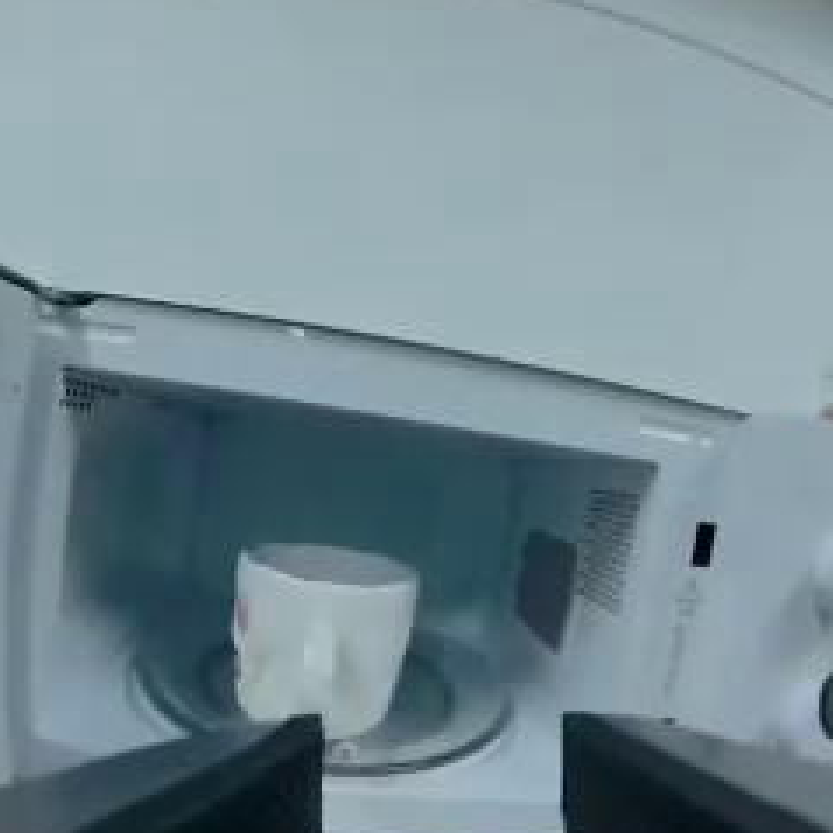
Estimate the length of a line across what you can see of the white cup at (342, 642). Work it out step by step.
Real span ≈ 9.1 cm
Opposite edges: (232, 621), (404, 655)
Apparent span = √((404 − 232)² + (655 − 621)²) = 175 px
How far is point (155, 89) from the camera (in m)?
0.984
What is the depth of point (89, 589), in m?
0.294
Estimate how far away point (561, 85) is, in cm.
108.9
